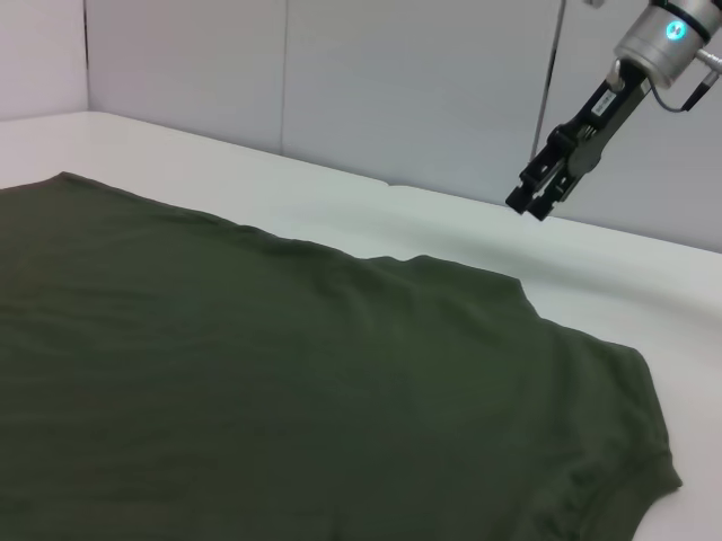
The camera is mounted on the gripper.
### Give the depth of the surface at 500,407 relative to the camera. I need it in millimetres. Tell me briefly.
The camera is separated from the surface at 500,407 by 435 mm.

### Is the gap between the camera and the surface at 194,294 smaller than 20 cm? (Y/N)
N

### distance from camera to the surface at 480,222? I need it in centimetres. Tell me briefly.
The distance from the camera to the surface at 480,222 is 79.9 cm.

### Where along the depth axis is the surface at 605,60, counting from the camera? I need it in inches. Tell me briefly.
The distance between the lens and the surface at 605,60 is 30.1 in.

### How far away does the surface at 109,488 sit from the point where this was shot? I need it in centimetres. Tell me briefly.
The surface at 109,488 is at a depth of 33.7 cm.

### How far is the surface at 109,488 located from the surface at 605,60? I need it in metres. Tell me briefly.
Straight-line distance, the surface at 109,488 to the surface at 605,60: 0.676 m.

